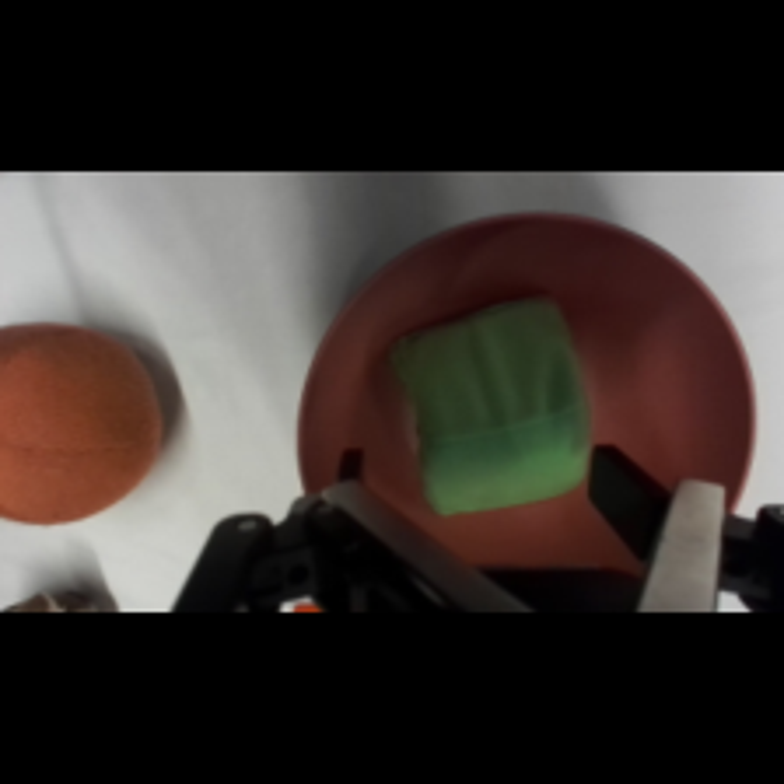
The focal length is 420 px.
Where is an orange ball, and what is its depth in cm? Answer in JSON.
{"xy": [78, 414], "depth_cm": 17.4}
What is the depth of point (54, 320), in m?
0.219
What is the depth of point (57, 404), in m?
0.170
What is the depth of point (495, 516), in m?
0.221
